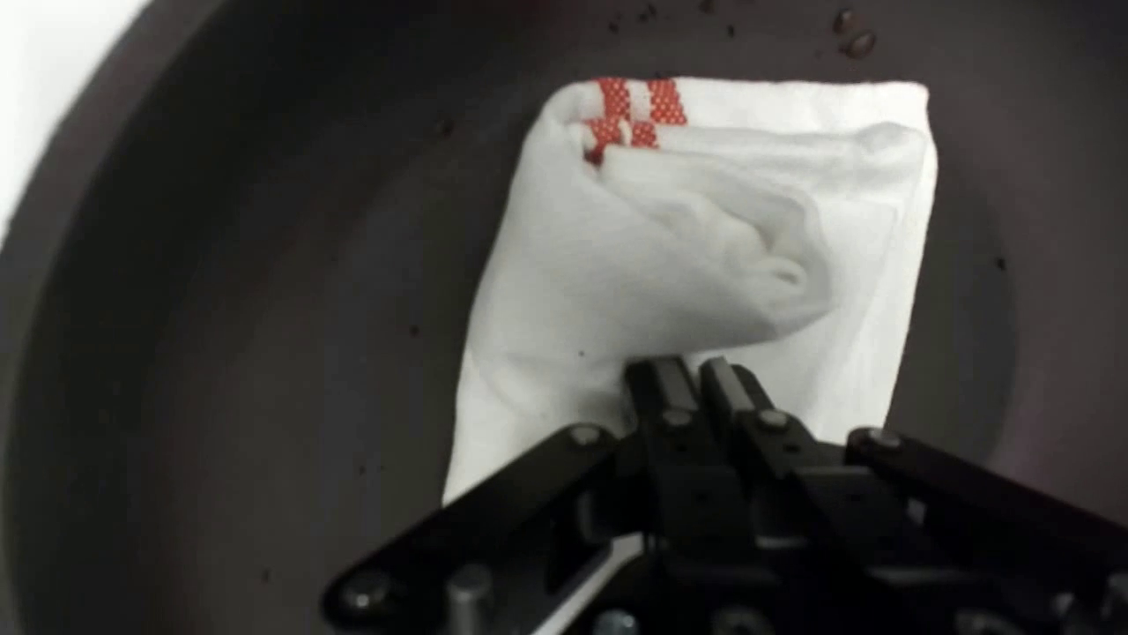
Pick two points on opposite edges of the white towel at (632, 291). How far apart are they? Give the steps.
Physical size: about 11.7 cm
Edges: (478, 288), (913, 297)
Apparent size = sqrt((913 - 478)^2 + (297 - 288)^2) = 435 px
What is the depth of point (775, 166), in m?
0.157
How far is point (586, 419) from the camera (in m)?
0.163
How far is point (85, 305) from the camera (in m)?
0.133
